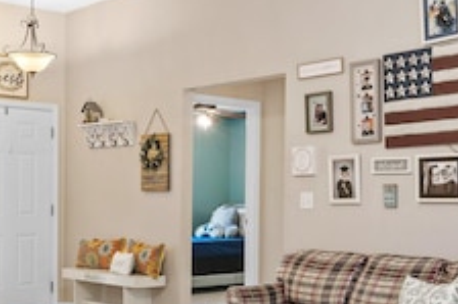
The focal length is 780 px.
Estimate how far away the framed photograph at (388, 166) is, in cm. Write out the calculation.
Edges: (370, 166), (412, 166)
Physical size ~ 27.4 cm
Size in pixels = 412 - 370 = 42 px
Depth = focal length * physical size / size in pixels = 780 * 27.4 / 42 = 508.9 cm
